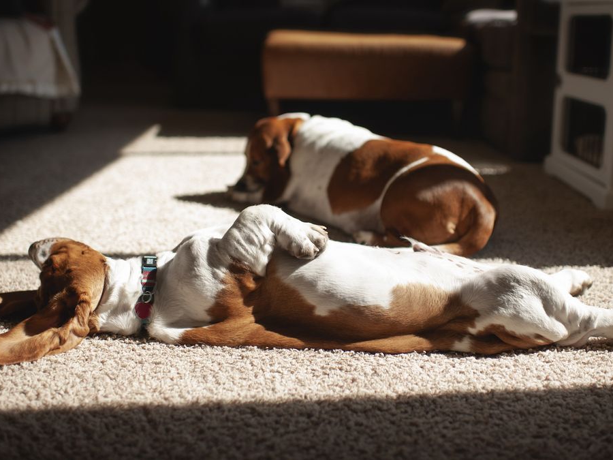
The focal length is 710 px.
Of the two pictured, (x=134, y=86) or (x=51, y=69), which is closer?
(x=51, y=69)

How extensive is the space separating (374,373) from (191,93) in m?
4.22

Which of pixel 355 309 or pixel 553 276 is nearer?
pixel 355 309

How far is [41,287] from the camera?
1403 mm

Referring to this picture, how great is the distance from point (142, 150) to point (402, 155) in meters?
1.95

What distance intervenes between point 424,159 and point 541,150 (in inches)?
61.0

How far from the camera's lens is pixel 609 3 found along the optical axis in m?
2.50

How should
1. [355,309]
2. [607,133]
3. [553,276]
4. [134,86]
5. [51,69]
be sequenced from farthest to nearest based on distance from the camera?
[134,86] > [51,69] > [607,133] > [553,276] > [355,309]

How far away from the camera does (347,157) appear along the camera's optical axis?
7.37ft

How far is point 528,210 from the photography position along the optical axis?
2.54 meters

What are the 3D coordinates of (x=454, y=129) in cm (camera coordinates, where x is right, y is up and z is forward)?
(86, 59, 410)

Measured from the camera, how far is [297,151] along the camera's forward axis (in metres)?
2.43

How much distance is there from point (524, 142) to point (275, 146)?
59.5 inches

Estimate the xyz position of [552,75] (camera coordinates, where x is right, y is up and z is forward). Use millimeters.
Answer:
(1167, 732, 3329)

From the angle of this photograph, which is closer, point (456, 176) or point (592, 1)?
point (456, 176)

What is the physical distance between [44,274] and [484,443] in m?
0.88

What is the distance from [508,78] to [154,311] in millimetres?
2600

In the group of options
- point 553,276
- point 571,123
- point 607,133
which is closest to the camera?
point 553,276

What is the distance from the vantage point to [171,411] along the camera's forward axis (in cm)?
123

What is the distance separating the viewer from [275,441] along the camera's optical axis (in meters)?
1.13

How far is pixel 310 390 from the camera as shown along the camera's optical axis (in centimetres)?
128

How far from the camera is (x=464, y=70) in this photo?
3938 millimetres

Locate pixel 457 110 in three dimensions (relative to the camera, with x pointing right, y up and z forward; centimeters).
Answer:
(87, 69, 407)
